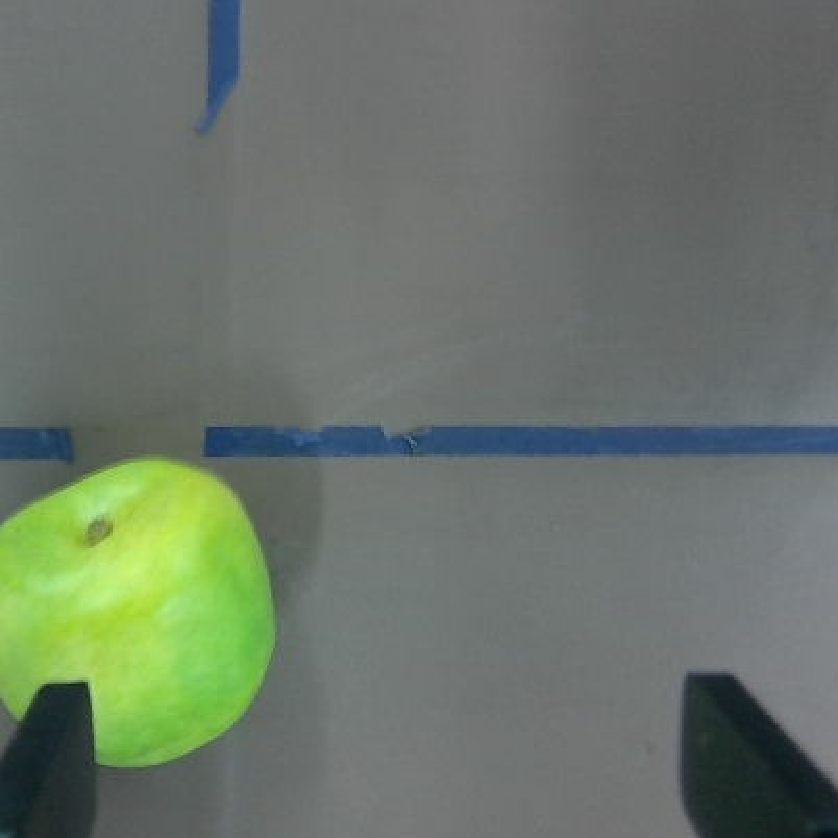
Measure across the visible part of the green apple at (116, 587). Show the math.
Physical size: about 7.8 cm
Edge pixels: (75, 485), (183, 754)
Apparent size = sqrt((183 - 75)^2 + (754 - 485)^2) = 290 px
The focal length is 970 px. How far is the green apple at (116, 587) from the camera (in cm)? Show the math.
Distance = focal length * physical size / apparent size = 970 * 7.8 / 290 = 26.1 cm
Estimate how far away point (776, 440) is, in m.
0.339
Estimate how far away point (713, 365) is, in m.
0.335
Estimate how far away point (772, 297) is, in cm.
33.6
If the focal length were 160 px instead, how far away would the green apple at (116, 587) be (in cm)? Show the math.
Distance = focal length * physical size / apparent size = 160 * 7.8 / 290 = 4.3 cm
